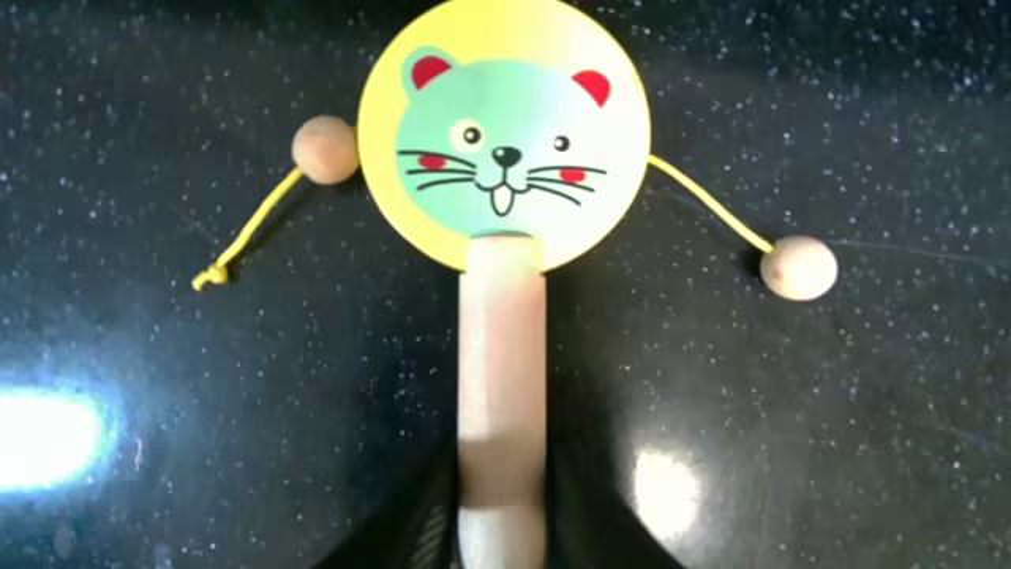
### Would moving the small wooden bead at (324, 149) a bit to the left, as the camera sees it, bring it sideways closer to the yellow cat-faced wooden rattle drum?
No.

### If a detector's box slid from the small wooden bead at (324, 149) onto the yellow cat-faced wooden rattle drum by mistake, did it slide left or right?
Right.

